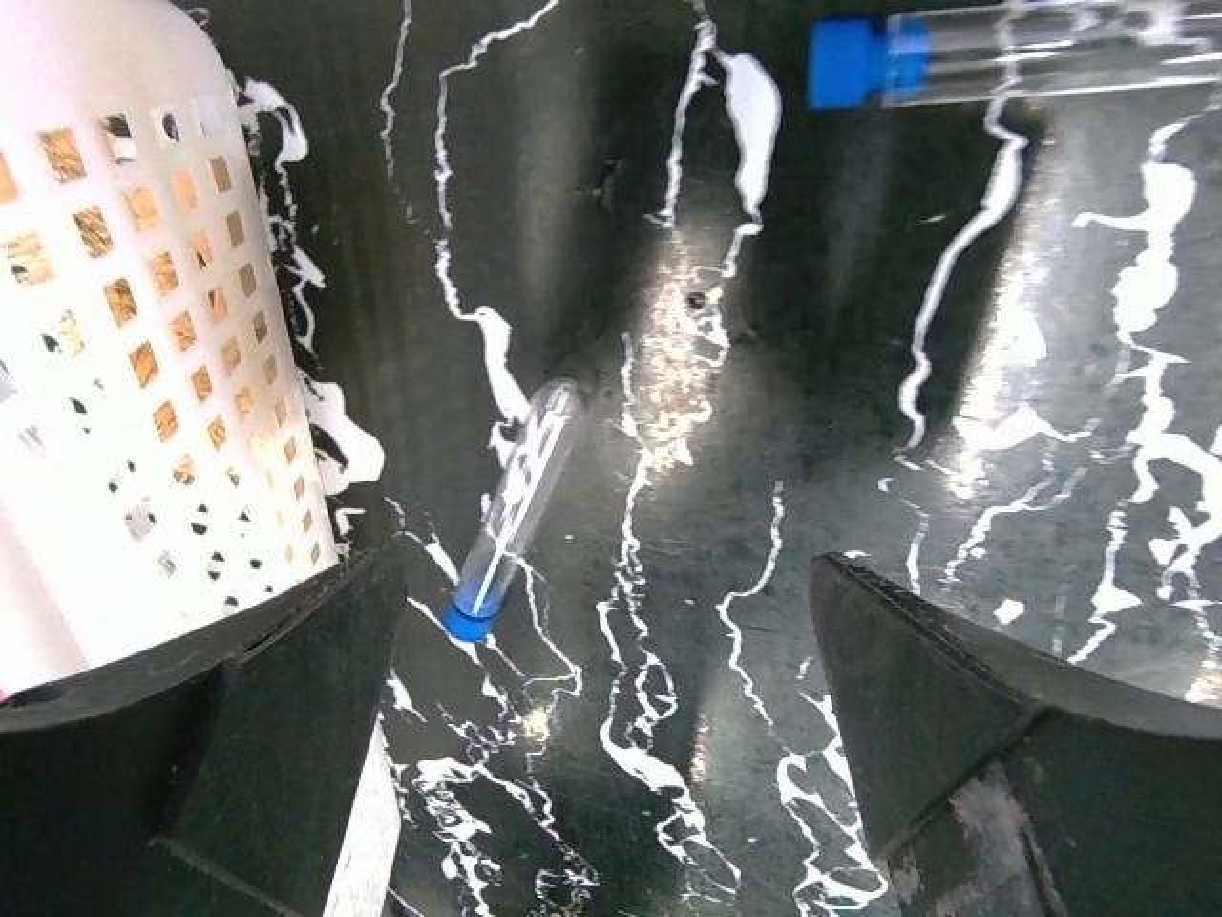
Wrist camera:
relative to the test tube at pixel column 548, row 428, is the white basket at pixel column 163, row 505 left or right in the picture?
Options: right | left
left

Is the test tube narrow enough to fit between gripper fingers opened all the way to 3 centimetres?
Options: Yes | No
Yes

